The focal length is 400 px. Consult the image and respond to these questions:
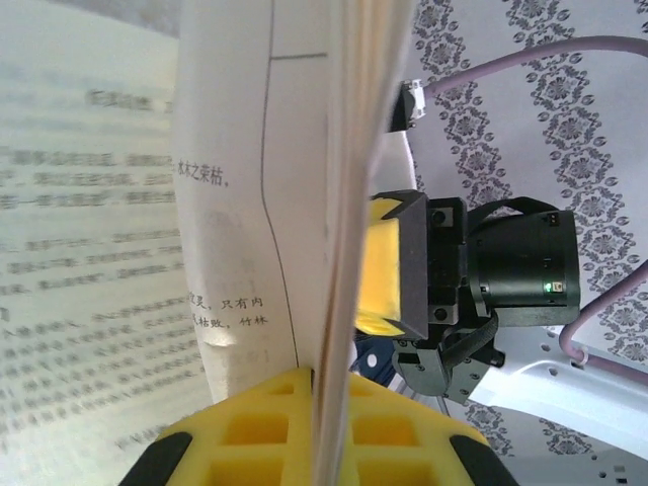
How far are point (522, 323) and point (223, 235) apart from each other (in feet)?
0.645

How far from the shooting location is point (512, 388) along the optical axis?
0.889 feet

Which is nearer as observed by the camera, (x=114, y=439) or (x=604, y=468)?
(x=114, y=439)

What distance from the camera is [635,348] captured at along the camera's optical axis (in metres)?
0.584

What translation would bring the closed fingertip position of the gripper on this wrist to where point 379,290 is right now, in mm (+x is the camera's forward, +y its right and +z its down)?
(35, 19, -20)

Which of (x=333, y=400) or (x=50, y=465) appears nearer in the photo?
(x=333, y=400)

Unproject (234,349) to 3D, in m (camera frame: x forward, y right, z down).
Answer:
(0.117, -0.024, 0.030)

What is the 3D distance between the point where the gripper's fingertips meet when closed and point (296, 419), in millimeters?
26

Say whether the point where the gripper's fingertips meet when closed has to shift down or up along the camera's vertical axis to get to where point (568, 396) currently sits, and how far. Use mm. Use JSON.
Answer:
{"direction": "down", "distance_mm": 66}

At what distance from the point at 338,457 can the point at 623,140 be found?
65.6 centimetres

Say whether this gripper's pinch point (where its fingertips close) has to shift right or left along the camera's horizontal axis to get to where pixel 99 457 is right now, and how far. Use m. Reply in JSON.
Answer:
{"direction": "left", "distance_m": 0.162}

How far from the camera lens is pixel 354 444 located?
63 millimetres

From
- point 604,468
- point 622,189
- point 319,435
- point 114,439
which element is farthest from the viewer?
point 604,468

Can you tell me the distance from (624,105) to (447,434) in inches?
25.26

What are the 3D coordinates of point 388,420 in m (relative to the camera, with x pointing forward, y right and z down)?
(0.071, 0.013, 0.031)

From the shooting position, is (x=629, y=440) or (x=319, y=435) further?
(x=629, y=440)

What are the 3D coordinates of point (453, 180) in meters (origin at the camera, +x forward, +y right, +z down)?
(0.670, 0.229, -0.111)

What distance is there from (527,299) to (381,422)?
0.187 m

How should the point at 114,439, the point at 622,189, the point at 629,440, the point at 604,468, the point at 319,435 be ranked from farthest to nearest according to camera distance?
1. the point at 604,468
2. the point at 622,189
3. the point at 114,439
4. the point at 629,440
5. the point at 319,435

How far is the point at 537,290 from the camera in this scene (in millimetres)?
219

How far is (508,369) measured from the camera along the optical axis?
0.880 feet

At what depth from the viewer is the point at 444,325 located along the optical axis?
0.613 feet

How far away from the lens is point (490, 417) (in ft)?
2.470

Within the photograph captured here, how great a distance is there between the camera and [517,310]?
0.231 metres

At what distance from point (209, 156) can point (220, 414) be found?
0.073 metres

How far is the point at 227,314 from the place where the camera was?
4.60 inches
